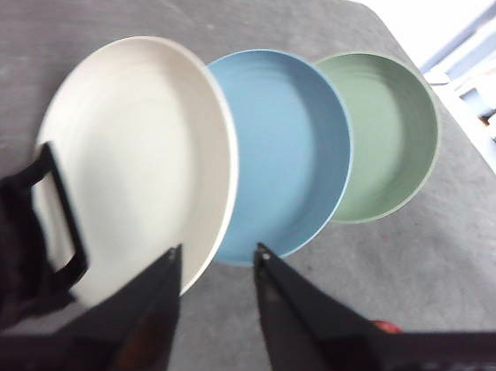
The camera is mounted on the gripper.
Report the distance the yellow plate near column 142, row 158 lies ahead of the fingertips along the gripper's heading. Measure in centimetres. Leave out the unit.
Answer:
19.4
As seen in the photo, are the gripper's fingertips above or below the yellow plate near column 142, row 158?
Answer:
below
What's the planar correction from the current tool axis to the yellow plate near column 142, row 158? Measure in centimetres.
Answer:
6.1 to the left and 2.7 down
